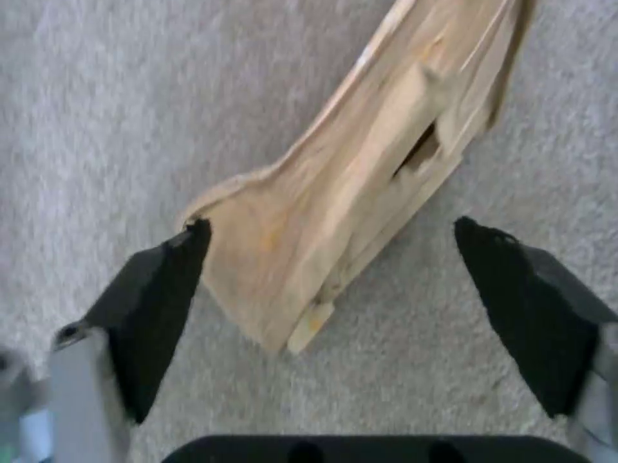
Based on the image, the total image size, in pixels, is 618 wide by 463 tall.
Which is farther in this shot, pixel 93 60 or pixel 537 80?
pixel 93 60

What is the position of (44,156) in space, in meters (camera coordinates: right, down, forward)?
(-0.174, -0.037, 0.204)

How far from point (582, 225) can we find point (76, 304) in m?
0.292

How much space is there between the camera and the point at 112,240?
0.638ft

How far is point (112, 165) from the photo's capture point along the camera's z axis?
0.197 m

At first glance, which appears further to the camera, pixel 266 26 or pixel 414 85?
pixel 266 26

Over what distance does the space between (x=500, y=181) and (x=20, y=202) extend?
29.4 centimetres

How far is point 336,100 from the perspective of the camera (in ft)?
0.540

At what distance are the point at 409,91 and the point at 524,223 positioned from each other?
9.9 cm

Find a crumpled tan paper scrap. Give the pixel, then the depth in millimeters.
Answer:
(347,187), 114 millimeters

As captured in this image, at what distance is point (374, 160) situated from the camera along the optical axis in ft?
0.371

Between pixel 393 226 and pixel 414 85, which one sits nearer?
pixel 414 85

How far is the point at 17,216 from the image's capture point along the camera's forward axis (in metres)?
0.204

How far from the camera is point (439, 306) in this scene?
16.8 centimetres

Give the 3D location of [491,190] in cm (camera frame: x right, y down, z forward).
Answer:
(9.7, -1.7, 16.7)

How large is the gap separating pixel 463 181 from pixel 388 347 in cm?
7.9

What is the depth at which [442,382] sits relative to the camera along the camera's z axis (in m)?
0.166

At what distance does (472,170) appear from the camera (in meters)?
0.168
